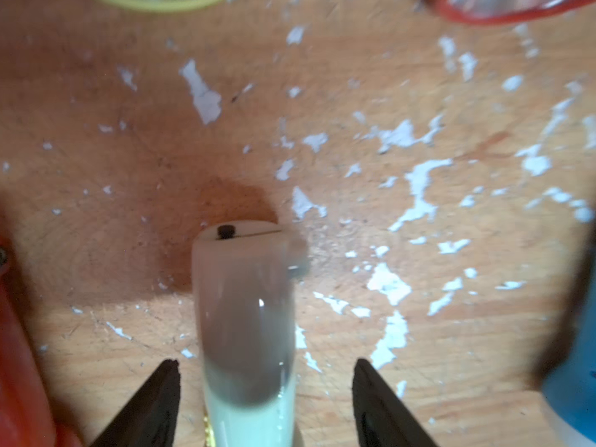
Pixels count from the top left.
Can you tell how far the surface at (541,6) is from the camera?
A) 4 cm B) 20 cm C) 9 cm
C) 9 cm
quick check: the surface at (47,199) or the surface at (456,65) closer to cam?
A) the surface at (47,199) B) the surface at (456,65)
A) the surface at (47,199)
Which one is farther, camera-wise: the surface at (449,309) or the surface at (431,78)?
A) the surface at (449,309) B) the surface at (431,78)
A) the surface at (449,309)
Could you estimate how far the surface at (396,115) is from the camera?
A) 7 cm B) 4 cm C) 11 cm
C) 11 cm
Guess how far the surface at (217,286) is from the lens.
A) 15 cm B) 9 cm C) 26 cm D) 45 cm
B) 9 cm
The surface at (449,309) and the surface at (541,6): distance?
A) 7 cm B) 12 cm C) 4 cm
B) 12 cm
